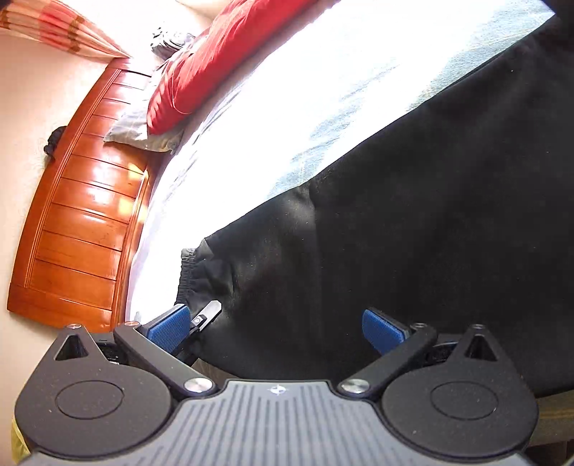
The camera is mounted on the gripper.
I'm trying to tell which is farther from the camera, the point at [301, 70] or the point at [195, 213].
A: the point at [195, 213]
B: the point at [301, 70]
A
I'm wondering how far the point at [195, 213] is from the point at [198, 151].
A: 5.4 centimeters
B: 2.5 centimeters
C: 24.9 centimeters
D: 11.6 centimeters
C
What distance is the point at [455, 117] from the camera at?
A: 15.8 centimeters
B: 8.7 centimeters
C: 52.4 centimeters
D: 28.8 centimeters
A
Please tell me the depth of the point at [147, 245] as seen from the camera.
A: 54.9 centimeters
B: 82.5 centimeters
B
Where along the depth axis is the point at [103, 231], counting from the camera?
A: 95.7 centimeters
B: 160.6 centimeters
A
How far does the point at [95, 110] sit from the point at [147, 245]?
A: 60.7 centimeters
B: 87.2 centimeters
B
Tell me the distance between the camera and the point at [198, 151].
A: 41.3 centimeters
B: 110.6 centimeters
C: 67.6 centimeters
C
